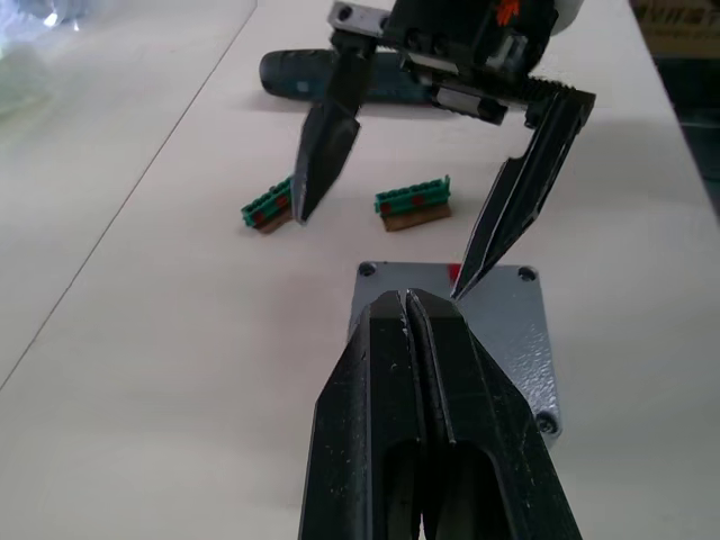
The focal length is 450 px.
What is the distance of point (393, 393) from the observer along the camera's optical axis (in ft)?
0.206

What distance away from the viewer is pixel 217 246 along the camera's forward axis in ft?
0.930

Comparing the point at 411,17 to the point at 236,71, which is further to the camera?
the point at 236,71

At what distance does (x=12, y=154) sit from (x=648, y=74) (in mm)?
529

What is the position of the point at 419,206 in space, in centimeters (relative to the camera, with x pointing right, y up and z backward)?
(3.7, 4.0, -27.8)

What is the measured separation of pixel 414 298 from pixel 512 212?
3.14 inches

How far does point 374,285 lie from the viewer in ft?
0.598

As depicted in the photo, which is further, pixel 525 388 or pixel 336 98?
pixel 336 98

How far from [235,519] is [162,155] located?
0.904ft

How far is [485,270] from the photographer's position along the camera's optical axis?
16.6 cm

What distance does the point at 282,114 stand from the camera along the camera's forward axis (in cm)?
36.2

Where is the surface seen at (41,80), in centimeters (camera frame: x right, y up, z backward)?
(-31.1, 18.4, -42.1)

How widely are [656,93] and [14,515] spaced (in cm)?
47.3

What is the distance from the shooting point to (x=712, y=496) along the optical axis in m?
0.172

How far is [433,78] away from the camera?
173 millimetres

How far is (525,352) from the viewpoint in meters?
0.161

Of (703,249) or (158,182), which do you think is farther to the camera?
(158,182)
